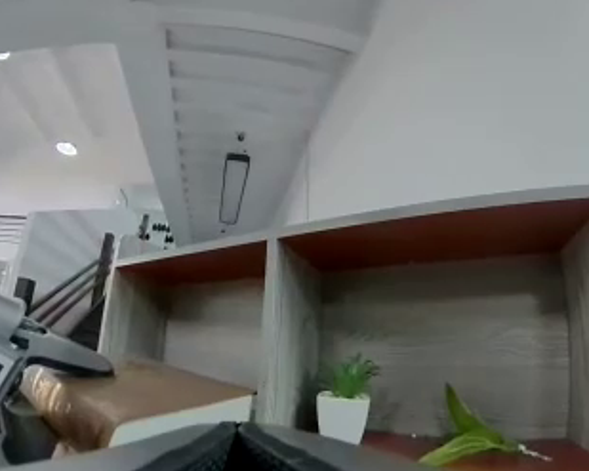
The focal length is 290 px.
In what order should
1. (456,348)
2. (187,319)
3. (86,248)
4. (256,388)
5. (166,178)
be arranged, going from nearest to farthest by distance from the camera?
(456,348), (256,388), (187,319), (166,178), (86,248)

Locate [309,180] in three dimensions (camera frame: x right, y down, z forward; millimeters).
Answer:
(121, -430, 2269)

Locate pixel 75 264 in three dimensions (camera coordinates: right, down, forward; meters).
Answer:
(-3.087, 0.314, 3.333)

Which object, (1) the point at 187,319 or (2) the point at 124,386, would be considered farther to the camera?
(1) the point at 187,319

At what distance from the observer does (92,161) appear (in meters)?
4.939

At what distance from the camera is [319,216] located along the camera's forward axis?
6.282ft

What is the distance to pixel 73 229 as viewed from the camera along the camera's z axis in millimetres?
3283

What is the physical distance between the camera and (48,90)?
3.143 m

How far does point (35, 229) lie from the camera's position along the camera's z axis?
7.779 ft

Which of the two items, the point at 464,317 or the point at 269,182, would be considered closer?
the point at 464,317

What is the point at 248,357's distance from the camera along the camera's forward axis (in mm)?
402

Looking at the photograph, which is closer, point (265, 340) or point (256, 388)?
point (265, 340)

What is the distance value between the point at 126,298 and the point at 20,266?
2967 millimetres

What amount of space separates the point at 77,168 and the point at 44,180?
36.95 inches

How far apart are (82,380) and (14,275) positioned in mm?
3238

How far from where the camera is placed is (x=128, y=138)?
452.6 cm

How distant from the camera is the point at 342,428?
0.246 metres

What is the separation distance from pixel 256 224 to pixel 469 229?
3.793 metres

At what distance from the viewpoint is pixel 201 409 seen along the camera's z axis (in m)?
0.177

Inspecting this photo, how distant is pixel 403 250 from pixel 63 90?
16.367ft

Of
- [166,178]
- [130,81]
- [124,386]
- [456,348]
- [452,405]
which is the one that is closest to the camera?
[124,386]

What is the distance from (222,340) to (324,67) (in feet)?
6.342

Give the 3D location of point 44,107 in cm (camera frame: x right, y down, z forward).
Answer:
(-379.5, -222.8, 342.1)
